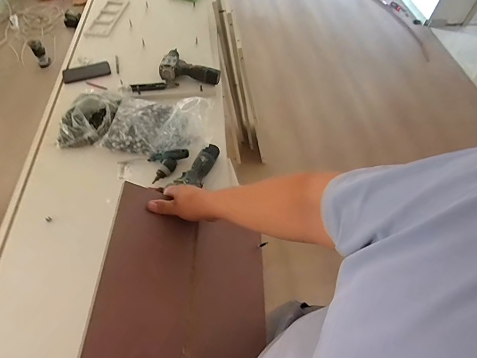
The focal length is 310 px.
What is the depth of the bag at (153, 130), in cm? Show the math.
Endpoints: (109, 127), (206, 126)
True size ≈ 29.4 cm
Size in the image = sqrt((206 - 109)^2 + (127 - 126)^2) = 97 px
Distance from the camera = focal length * true size / size in the image = 310 * 29.4 / 97 = 94.0 cm
